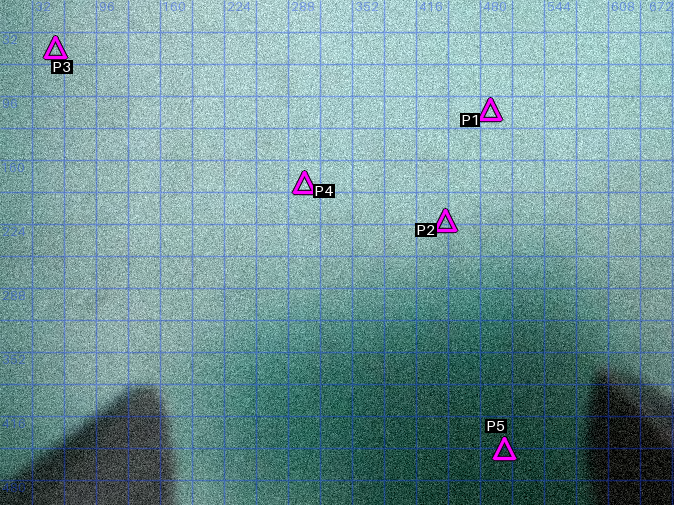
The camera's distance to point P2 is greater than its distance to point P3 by 5.2 centimeters.
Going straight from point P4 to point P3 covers 12.8 centimeters.
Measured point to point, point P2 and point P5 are 12.1 centimeters apart.
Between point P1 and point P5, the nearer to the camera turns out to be point P5.
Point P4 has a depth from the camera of 36.0 centimeters.
